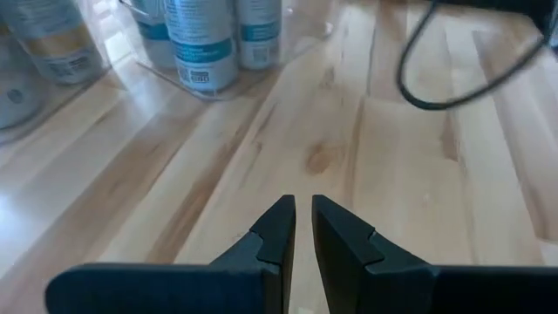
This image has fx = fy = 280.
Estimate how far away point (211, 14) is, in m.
0.223
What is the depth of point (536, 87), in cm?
30.3
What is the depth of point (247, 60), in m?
0.286
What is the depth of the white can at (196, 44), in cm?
24.1
